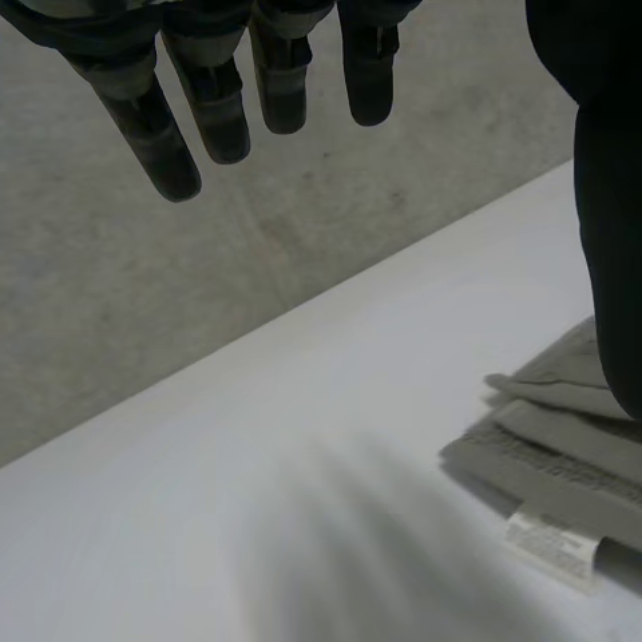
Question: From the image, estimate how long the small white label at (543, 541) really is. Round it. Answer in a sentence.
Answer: In the real world, the longest dimension of the small white label at (543, 541) is about 2 inches.

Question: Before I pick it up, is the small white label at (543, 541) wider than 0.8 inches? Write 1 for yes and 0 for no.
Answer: 1

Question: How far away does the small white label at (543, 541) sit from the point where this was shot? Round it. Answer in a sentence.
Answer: The image puts the small white label at (543, 541) at a depth of 13 inches.

